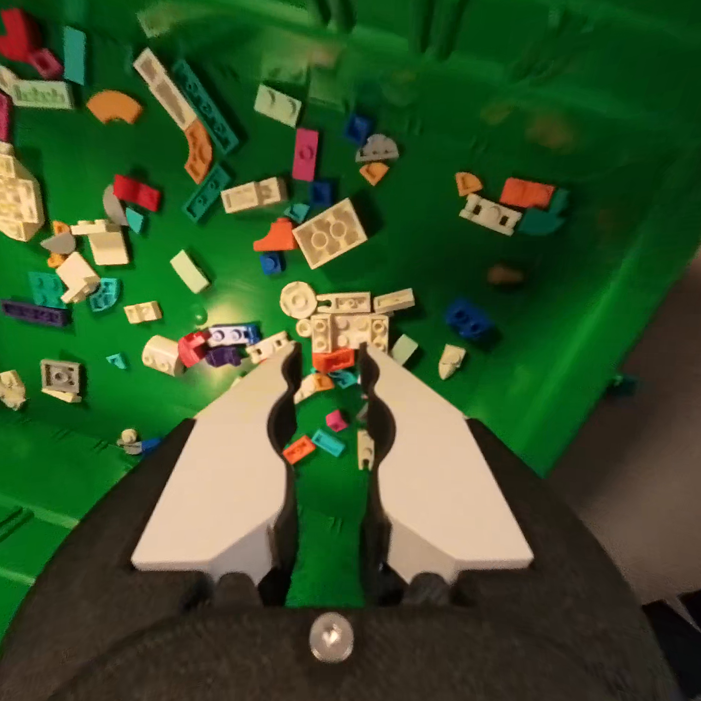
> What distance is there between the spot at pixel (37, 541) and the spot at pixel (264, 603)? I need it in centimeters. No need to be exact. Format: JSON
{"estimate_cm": 10}
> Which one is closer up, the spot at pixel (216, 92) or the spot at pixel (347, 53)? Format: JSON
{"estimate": "spot at pixel (347, 53)"}
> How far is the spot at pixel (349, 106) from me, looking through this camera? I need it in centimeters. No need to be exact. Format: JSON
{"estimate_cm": 14}
